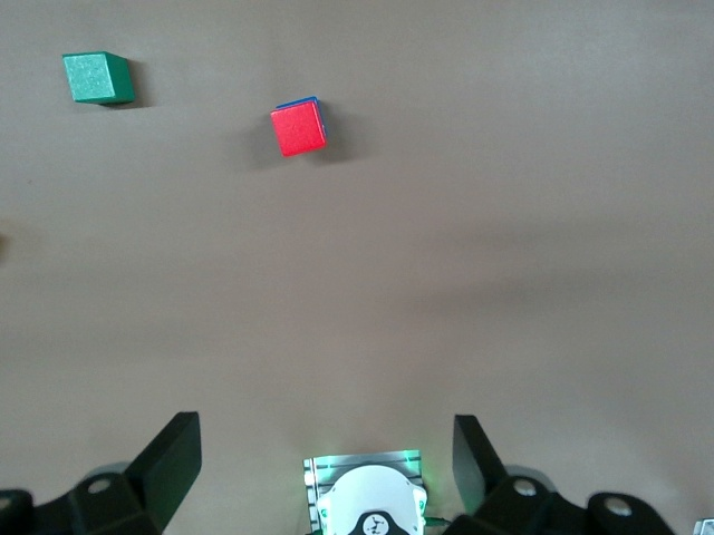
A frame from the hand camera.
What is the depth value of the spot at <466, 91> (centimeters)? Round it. 55 cm
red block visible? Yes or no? Yes
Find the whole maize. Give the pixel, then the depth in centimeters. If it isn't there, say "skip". skip
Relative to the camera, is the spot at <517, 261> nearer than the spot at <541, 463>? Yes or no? Yes
